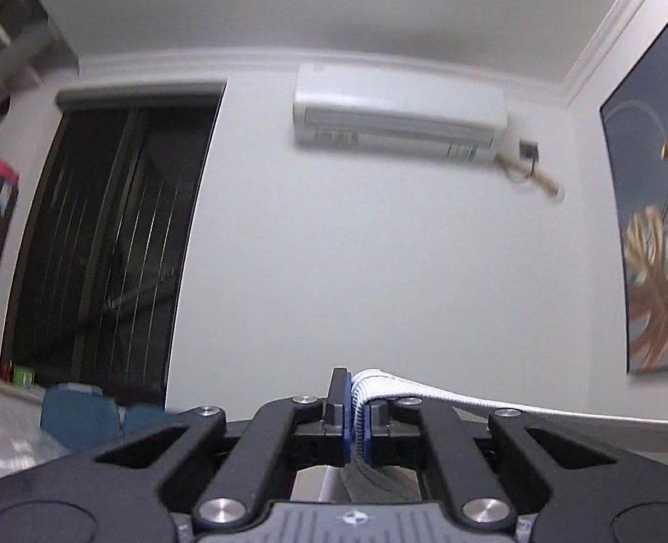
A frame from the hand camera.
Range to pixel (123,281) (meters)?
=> 1.73 metres
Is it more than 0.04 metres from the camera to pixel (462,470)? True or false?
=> True
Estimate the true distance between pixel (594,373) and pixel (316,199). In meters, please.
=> 1.26 metres
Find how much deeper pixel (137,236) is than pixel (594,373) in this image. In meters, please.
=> 0.33 metres
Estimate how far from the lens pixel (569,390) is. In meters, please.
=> 1.51 metres
